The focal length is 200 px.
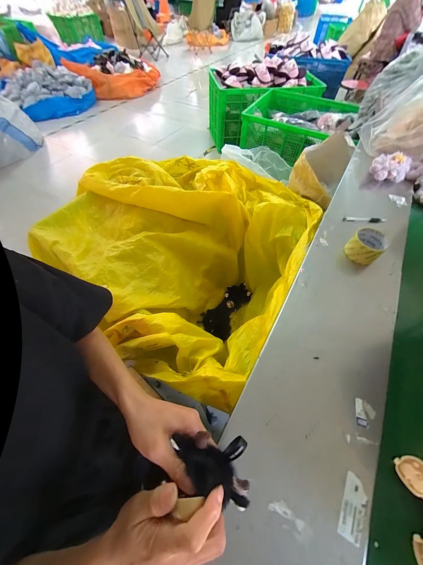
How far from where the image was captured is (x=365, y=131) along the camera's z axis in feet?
2.875

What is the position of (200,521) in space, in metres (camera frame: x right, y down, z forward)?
(-0.010, 0.227, 0.195)

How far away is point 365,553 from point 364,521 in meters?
0.032

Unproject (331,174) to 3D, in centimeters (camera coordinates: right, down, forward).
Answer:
(77.6, -69.8, 132.3)

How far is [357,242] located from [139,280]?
0.681 meters

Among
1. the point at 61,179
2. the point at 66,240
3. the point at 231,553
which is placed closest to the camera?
the point at 231,553

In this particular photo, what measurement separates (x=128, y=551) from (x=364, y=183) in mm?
1141

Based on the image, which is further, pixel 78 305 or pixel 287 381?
pixel 287 381

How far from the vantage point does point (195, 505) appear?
0.209 m

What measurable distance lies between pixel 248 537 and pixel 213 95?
8.781 feet

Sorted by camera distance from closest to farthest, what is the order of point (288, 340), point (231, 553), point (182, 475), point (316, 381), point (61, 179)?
point (182, 475), point (231, 553), point (316, 381), point (288, 340), point (61, 179)

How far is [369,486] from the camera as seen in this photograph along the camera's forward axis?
327 millimetres

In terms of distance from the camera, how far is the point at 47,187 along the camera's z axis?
1.771 meters

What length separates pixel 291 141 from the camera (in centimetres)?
152.1

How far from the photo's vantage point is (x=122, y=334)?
65.3cm

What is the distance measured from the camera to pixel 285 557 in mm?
284

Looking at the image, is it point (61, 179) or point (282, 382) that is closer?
point (282, 382)

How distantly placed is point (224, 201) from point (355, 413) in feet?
2.421

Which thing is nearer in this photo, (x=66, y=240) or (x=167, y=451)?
(x=167, y=451)

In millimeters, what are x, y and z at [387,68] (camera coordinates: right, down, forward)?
(921, -1115, 1071)

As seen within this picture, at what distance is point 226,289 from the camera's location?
1019 millimetres

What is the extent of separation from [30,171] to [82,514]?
240.4 centimetres

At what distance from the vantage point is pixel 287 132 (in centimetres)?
147.5
